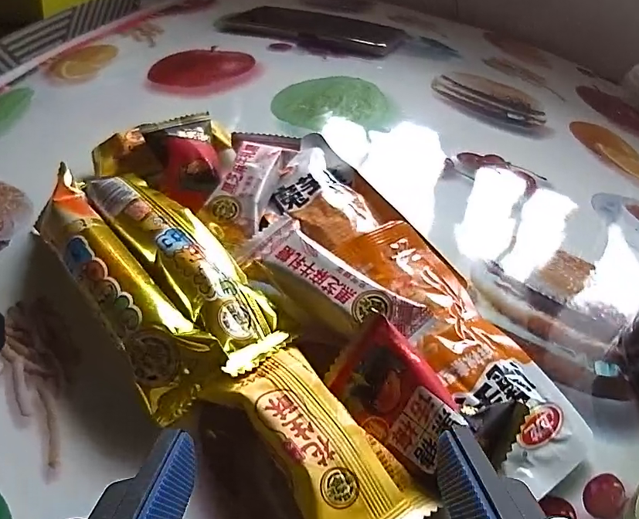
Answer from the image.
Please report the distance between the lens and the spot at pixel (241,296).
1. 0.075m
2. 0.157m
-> 2. 0.157m
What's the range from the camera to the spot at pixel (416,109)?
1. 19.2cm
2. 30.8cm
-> 2. 30.8cm
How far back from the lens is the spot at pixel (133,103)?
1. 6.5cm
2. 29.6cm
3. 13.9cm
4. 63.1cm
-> 2. 29.6cm
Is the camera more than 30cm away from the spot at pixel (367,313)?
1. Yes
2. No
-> 2. No
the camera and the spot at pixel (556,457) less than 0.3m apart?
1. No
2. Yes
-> 2. Yes
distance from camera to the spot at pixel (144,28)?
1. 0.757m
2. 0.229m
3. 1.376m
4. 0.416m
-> 4. 0.416m
